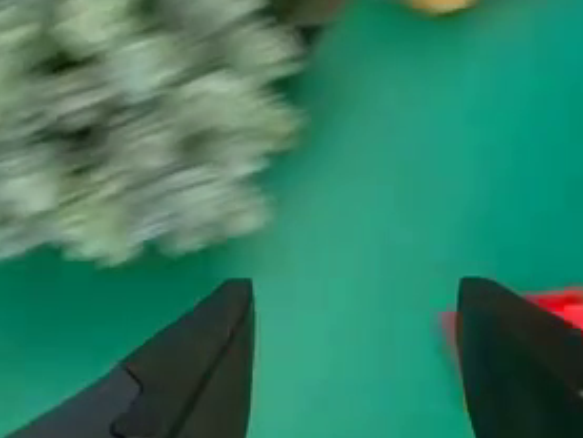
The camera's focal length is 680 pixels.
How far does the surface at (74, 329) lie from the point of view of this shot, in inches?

11.2 in

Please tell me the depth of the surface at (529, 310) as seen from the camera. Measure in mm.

92 mm

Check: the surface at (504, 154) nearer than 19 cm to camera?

no

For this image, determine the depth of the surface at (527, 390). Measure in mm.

79 mm

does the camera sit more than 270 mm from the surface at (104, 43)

no

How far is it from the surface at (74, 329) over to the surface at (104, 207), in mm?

95 mm

